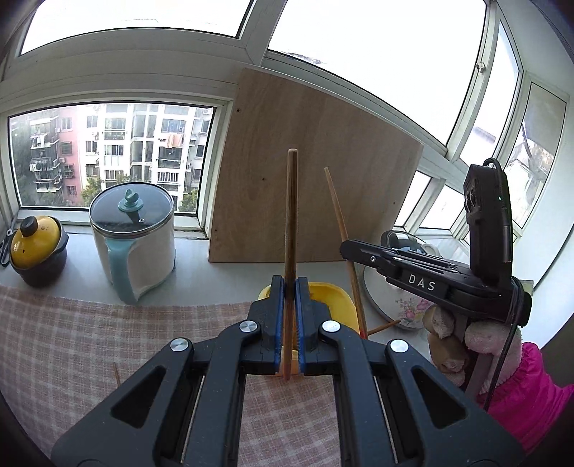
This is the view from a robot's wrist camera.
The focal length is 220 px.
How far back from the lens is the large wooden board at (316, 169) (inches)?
18.4

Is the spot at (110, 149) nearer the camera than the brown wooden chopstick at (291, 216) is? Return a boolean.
false

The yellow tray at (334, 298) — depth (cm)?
34.4

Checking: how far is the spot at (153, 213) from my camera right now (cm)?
32.4

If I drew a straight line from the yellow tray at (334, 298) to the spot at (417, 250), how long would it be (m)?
0.350

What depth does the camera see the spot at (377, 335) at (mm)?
449

